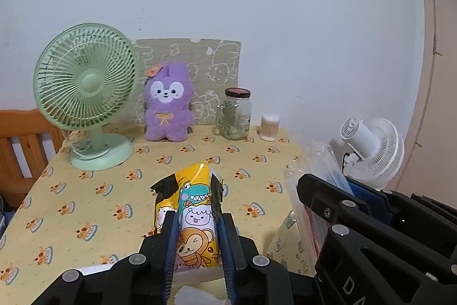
A bar sliding in from the left side of the image would reach which one last, the green desk fan or the purple plush rabbit?
Answer: the purple plush rabbit
Suppose a radar at the camera lens pinged once. Would the echo off the cartoon-animal packet at (193, 191) arrive after the echo off the purple plush rabbit?
Answer: no
Suppose the image is cut down the middle and the two halves trade places. Would the green desk fan then sit in the left-hand half?
Answer: no
Of the statements the purple plush rabbit is nearer or the cartoon-animal packet at (193, 191) is nearer, regarding closeness to the lens, which one holds?
Answer: the cartoon-animal packet is nearer
